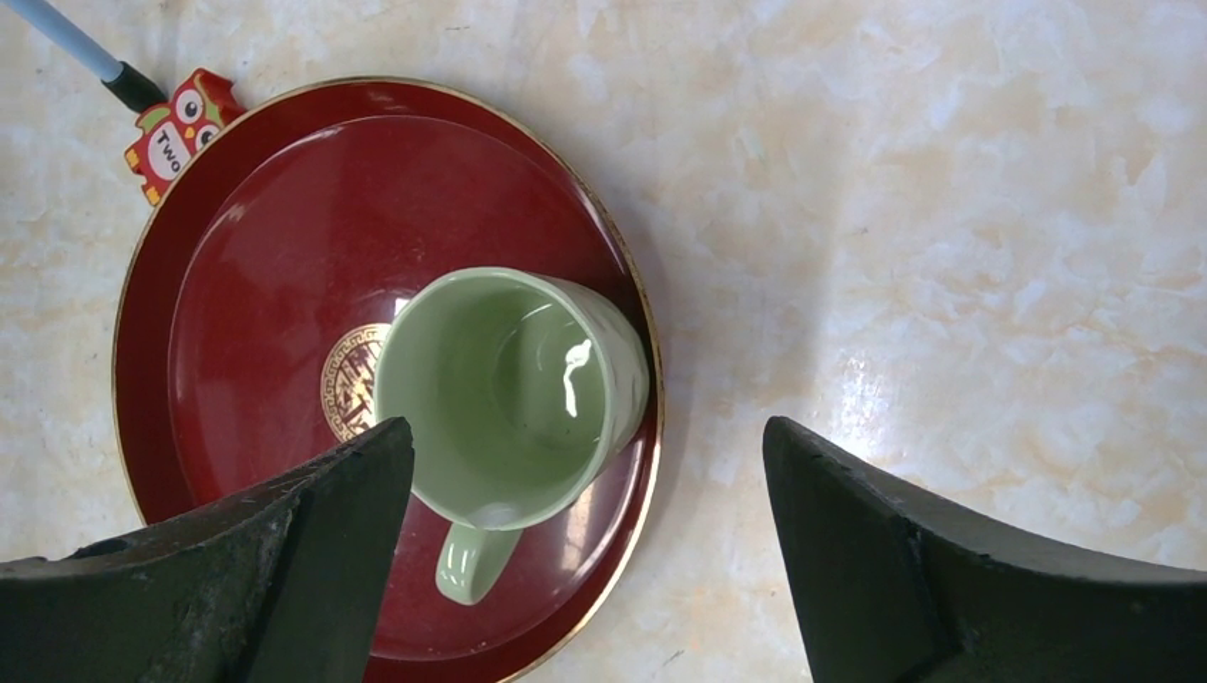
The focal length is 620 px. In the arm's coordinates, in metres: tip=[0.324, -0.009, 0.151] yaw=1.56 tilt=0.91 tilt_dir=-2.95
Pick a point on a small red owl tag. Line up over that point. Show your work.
Small red owl tag: pixel (178, 124)
Where the gripper would land: (651, 401)
Error right in the picture ≈ -0.259 m
Error up in the picture ≈ 0.139 m
Picture right, in the arm's axes = (cos(yaw), sin(yaw)) = (cos(1.56), sin(1.56)) = (0.011, 1.000)
Picture up, in the arm's axes = (-sin(yaw), cos(yaw)) = (-1.000, 0.011)
Move = error right × picture right + error up × picture up = -0.259 × (0.011, 1.000) + 0.139 × (-1.000, 0.011) = (-0.142, -0.257) m
Target = tip + move = (0.324, -0.009) + (-0.142, -0.257) = (0.182, -0.266) m
Distance to move = √((-0.142)² + (-0.257)²) = 0.294 m
Lined up already (within 0.02 m)? 0.294 ≥ 0.02, so no
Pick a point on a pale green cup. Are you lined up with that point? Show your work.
Pale green cup: pixel (513, 370)
Where the gripper would land: (651, 401)
Error right in the picture ≈ -0.073 m
Error up in the picture ≈ 0.010 m
Picture right, in the arm's axes = (cos(yaw), sin(yaw)) = (cos(1.56), sin(1.56)) = (0.011, 1.000)
Picture up, in the arm's axes = (-sin(yaw), cos(yaw)) = (-1.000, 0.011)
Move = error right × picture right + error up × picture up = -0.073 × (0.011, 1.000) + 0.010 × (-1.000, 0.011) = (-0.011, -0.073) m
Target = tip + move = (0.324, -0.009) + (-0.011, -0.073) = (0.313, -0.082) m
Distance to move = √((-0.011)² + (-0.073)²) = 0.074 m
Lined up (within 0.02 m)? 0.074 ≥ 0.02, so no
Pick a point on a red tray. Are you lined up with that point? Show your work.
Red tray: pixel (375, 185)
Where the gripper would land: (651, 401)
Error right in the picture ≈ -0.149 m
Error up in the picture ≈ 0.103 m
Picture right, in the arm's axes = (cos(yaw), sin(yaw)) = (cos(1.56), sin(1.56)) = (0.011, 1.000)
Picture up, in the arm's axes = (-sin(yaw), cos(yaw)) = (-1.000, 0.011)
Move = error right × picture right + error up × picture up = -0.149 × (0.011, 1.000) + 0.103 × (-1.000, 0.011) = (-0.105, -0.148) m
Target = tip + move = (0.324, -0.009) + (-0.105, -0.148) = (0.219, -0.157) m
Distance to move = √((-0.105)² + (-0.148)²) = 0.181 m
Lined up (within 0.02 m)? 0.181 ≥ 0.02, so no
